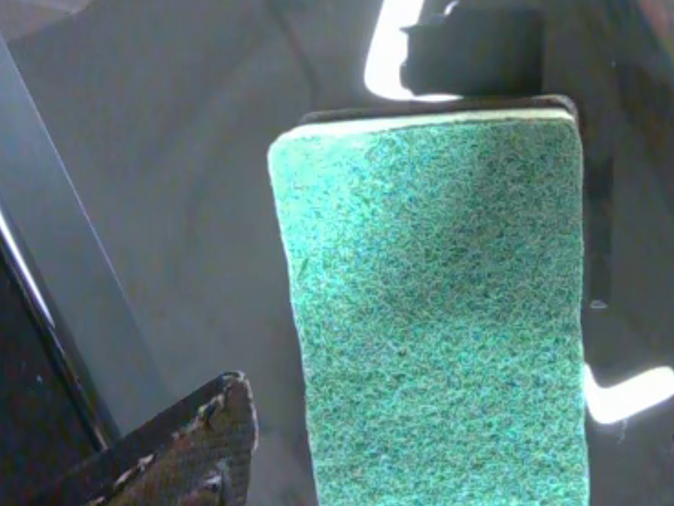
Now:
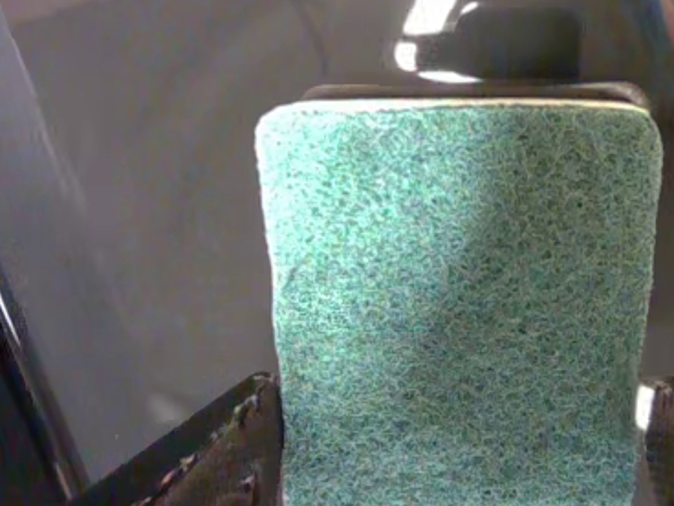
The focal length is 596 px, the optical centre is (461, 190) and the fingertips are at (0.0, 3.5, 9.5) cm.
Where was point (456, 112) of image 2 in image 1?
[421, 130]
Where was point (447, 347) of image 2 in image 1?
[429, 312]
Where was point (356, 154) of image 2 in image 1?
[347, 168]
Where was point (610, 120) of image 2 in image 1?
[539, 128]
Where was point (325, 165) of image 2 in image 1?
[323, 179]
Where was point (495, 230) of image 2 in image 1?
[458, 218]
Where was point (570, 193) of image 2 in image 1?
[513, 186]
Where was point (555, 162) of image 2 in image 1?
[500, 163]
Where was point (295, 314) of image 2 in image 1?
[309, 296]
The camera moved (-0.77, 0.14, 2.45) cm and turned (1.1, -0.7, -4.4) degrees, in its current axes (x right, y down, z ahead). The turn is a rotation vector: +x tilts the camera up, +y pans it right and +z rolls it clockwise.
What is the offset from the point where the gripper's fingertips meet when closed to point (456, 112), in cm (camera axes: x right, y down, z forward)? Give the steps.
In image 1: (421, 130)
Lens distortion: small
Corrected for the turn = (421, 130) rotated by (-1.1, 0.7, 4.4) degrees = (433, 139)
Shift in y = 139 - 112 = 27 px
Pixels from centre = 139 - 190 = -51 px
Depth = (focal length × move down - pixels from centre × move ahead) / shift = (596 × 0.14 - (-51) × 2.45) / 27 = (83.44 - (-124.95)) / 27 = 208.39 / 27 = 7.7 cm
Right of the camera = (x - centre x) × depth / focal length = (456 - 461) × 7.7 / 596 = -0.1 cm
Down from the camera = (y - centre y) × depth / focal length = (112 - 190) × 7.7 / 596 = -1.0 cm
Offset = (right, down, depth) - fingertips = (-0.1, -1.0, 7.7) - (0.0, 3.5, 9.5) = (-0.1, -4.5, -1.8) cm
Between the fingers? no
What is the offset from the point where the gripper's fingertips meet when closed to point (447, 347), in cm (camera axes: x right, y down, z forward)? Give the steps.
In image 1: (429, 312)
Lens distortion: small
Corrected for the turn = (429, 312) rotated by (-1.1, 0.7, 4.4) degrees = (426, 321)
Shift in y = 321 - 347 = -26 px
Pixels from centre = 321 - 190 = 131 px
Depth = (focal length × move down - pixels from centre × move ahead) / shift = (596 × 0.14 - 131 × 2.45) / (-26) = (83.44 - 320.95) / (-26) = -237.51 / (-26) = 9.1 cm
Right of the camera = (x - centre x) × depth / focal length = (447 - 461) × 9.1 / 596 = -0.2 cm
Down from the camera = (y - centre y) × depth / focal length = (347 - 190) × 9.1 / 596 = 2.4 cm
Offset = (right, down, depth) - fingertips = (-0.2, 2.4, 9.1) - (0.0, 3.5, 9.5) = (-0.2, -1.1, -0.4) cm
Between the fingers? maybe
